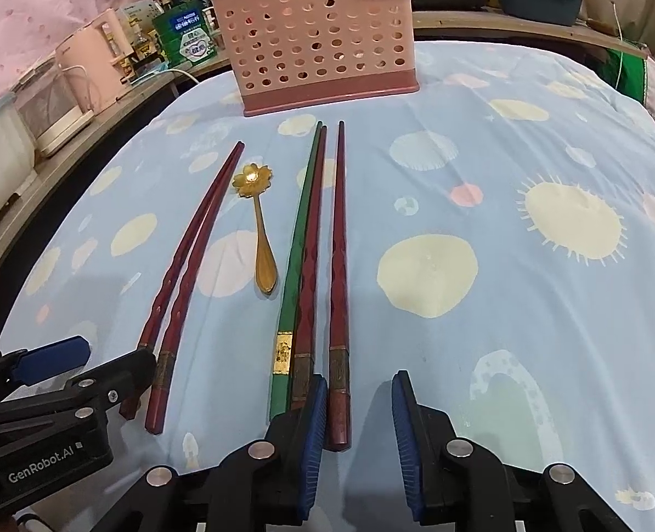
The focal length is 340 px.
Query: Who is nearer to the camera, the spot at (621, 282) or the spot at (625, 379)?
Result: Looks like the spot at (625, 379).
Query: camera distance: the spot at (275, 493) less than the spot at (275, 123)? True or false?
Result: true
Query: Tell me if the spot at (142, 89) is beyond 100 centimeters from the camera. True or false?
Result: false
Query: I need to know which is nearer the camera, the spot at (451, 488) or the spot at (513, 224).
Result: The spot at (451, 488) is nearer the lens.
Query: Now find how far the spot at (275, 493) is from the spot at (513, 224).
Result: roughly 16.0 centimeters
